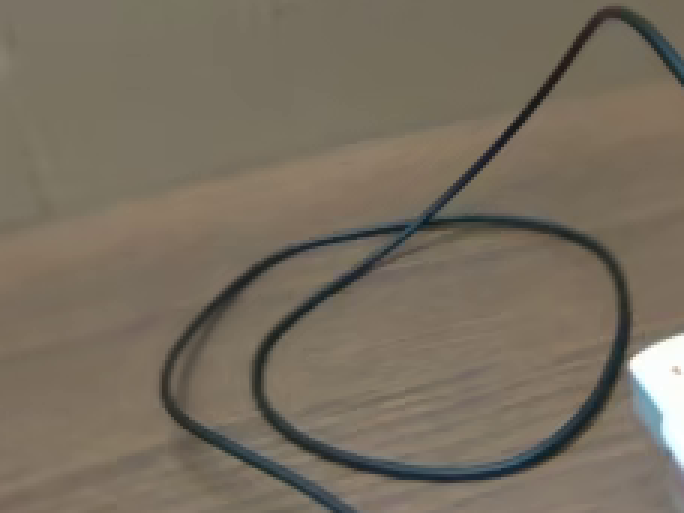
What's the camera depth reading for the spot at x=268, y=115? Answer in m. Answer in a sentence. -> The distance from the camera to the spot at x=268, y=115 comes out to 0.617 m.
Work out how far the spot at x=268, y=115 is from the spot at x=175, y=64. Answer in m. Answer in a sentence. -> Measured in 3D, the distance from the spot at x=268, y=115 to the spot at x=175, y=64 is 0.067 m.
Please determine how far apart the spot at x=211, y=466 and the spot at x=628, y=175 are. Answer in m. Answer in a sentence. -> From the spot at x=211, y=466 to the spot at x=628, y=175 it is 0.266 m.
